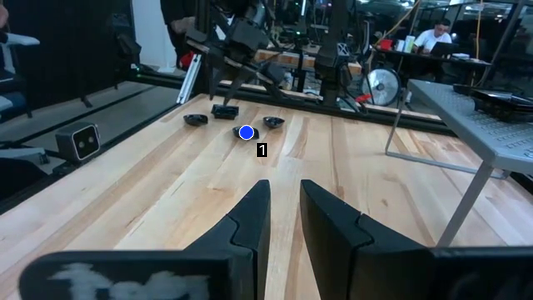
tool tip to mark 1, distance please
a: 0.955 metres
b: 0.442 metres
b
